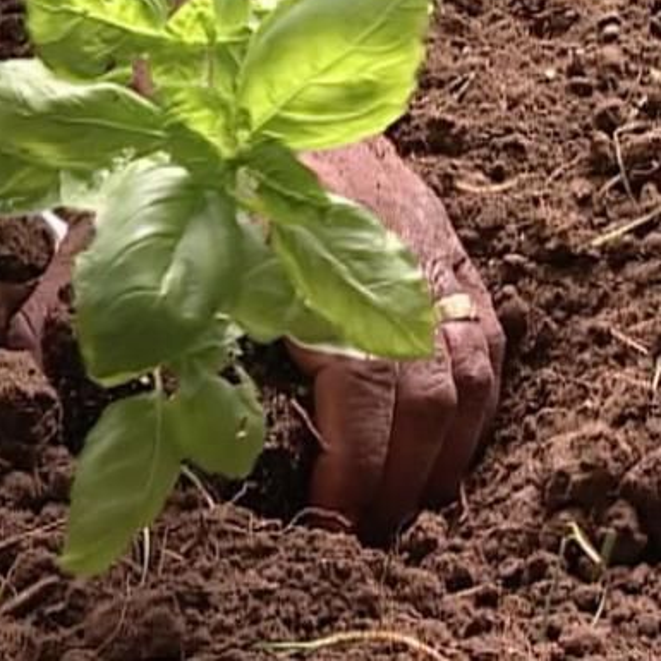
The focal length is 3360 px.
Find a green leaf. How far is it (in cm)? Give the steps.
Pixel: (153, 272)
Endpoints: (105, 383), (193, 177)
Span in the image = √((193 − 105)² + (383 − 177)²) = 224 px
Real span ≈ 6.9 cm
Depth = focal length × real span ÷ span in the image = 3360 × 6.9 ÷ 224 = 103.5 cm
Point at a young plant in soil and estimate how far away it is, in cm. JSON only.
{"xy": [201, 198], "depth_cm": 105.8}
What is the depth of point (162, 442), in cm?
106.7
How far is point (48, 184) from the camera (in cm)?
108.2
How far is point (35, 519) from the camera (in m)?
1.155
